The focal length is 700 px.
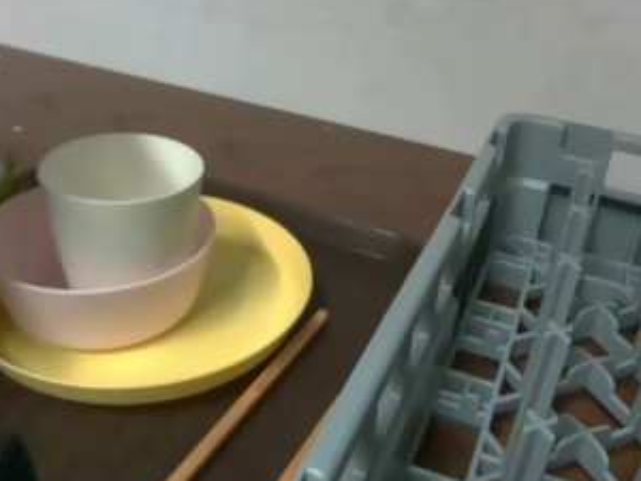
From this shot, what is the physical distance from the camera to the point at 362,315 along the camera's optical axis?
40.2cm

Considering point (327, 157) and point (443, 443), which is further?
point (327, 157)

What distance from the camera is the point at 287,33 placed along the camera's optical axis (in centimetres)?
63.7

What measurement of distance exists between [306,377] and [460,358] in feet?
0.276

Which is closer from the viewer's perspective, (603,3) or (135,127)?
(603,3)

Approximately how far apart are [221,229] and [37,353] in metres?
0.143

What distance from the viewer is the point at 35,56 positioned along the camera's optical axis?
75.4cm

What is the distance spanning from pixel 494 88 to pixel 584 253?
19.6 cm

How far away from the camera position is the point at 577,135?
430 mm

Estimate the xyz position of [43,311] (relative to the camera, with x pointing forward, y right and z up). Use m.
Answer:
(0.330, -0.128, -0.033)

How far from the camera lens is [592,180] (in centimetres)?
43.0

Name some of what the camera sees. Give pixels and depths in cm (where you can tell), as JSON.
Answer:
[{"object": "white cup", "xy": [120, 195]}, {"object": "pink bowl", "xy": [92, 300], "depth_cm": 32.5}]

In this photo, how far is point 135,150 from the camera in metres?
0.362

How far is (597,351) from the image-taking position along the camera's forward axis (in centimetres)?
38.4

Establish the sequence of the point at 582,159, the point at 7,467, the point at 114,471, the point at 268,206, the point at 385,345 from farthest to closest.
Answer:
the point at 268,206
the point at 582,159
the point at 114,471
the point at 385,345
the point at 7,467

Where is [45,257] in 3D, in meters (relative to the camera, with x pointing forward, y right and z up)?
(0.375, -0.144, -0.009)

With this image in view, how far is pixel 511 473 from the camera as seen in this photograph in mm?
233

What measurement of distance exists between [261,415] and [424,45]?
0.383 meters
